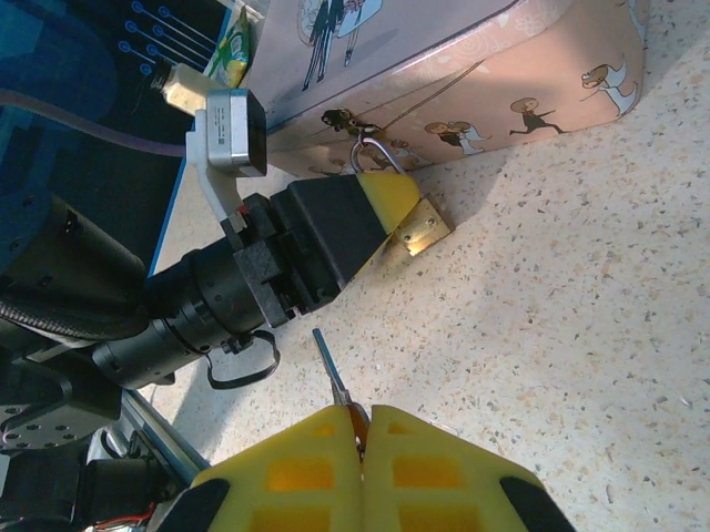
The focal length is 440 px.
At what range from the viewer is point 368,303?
289mm

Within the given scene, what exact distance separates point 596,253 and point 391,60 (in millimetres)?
123

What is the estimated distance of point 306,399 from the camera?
31.1 centimetres

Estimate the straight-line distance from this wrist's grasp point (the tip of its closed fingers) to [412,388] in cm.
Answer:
15.6

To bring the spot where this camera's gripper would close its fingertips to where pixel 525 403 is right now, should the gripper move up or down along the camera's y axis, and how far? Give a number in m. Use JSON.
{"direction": "down", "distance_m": 0.025}

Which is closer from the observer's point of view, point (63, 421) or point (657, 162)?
point (657, 162)

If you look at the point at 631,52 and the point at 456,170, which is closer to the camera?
the point at 631,52

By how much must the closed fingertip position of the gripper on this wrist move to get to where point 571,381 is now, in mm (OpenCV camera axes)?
(89, 12, 88)

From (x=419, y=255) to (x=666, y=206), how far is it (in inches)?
5.02

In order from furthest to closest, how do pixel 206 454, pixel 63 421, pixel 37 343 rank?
pixel 206 454 → pixel 63 421 → pixel 37 343

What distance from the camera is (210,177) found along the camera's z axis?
0.23m

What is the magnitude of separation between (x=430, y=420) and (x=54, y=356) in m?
0.20

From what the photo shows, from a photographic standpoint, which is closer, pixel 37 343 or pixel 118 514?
pixel 37 343

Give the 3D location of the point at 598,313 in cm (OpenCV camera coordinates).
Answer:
(10.1, 1.8, 18.0)

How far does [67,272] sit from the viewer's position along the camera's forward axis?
186 millimetres

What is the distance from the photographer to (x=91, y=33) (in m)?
0.68

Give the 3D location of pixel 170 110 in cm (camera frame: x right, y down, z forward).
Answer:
(-33.2, -28.6, 76.8)

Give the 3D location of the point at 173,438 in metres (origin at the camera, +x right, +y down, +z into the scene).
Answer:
(-0.196, 0.180, 0.462)

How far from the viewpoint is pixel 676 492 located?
14.7 cm

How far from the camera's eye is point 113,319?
8.22 inches

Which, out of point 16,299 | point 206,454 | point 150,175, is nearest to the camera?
point 16,299

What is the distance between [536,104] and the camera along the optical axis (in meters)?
0.19

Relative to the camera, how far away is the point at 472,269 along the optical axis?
0.768ft

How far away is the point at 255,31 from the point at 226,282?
0.52 m

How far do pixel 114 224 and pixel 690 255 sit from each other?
774 mm

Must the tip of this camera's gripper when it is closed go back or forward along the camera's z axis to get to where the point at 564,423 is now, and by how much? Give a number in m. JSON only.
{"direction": "forward", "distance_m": 0.086}

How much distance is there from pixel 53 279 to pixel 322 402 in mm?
178
